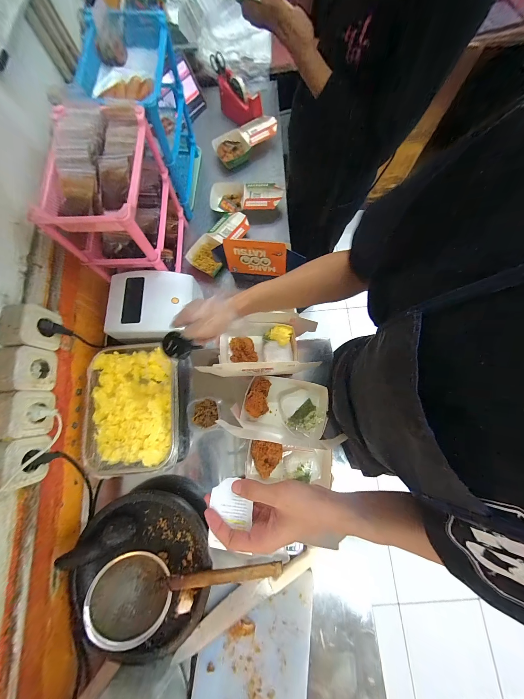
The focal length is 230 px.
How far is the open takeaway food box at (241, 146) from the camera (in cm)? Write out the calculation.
Edge pixels: (216, 155), (277, 124)
Physical span ≈ 25.7 cm
Span in the image = √((277 − 216)² + (155 − 124)²) = 68 px
Distance = focal length × physical span ÷ span in the image = 230 × 25.7 ÷ 68 = 86.9 cm
